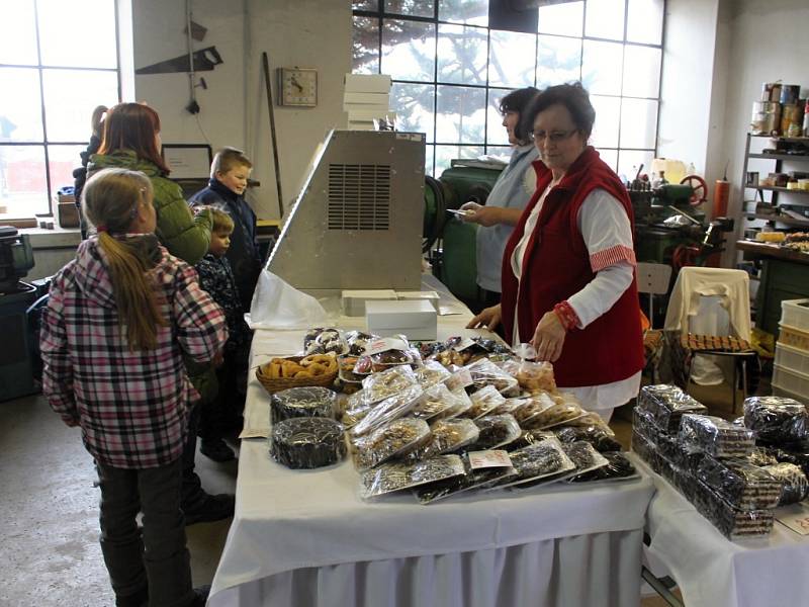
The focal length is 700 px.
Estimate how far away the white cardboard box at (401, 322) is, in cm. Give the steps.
Opposite edges: (364, 320), (437, 320)
Real size ~ 22.5 cm
Apparent size = 437 - 364 = 73 px
Depth = focal length * real size / apparent size = 700 * 22.5 / 73 = 215.8 cm
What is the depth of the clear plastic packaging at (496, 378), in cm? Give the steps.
Opposite edges: (466, 366), (519, 387)
Real size ~ 13.1 cm
Apparent size = sqrt((519 - 466)**2 + (387 - 366)**2) = 57 px
Depth = focal length * real size / apparent size = 700 * 13.1 / 57 = 160.9 cm
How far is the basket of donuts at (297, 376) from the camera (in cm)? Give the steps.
Opposite edges: (256, 377), (339, 368)
Real size ~ 20.4 cm
Apparent size = sqrt((339 - 256)**2 + (377 - 368)**2) = 83 px
Depth = focal length * real size / apparent size = 700 * 20.4 / 83 = 172.0 cm
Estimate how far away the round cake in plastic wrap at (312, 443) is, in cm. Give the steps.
Opposite edges: (269, 443), (346, 443)
Real size ~ 14.8 cm
Apparent size = 346 - 269 = 77 px
Depth = focal length * real size / apparent size = 700 * 14.8 / 77 = 134.5 cm
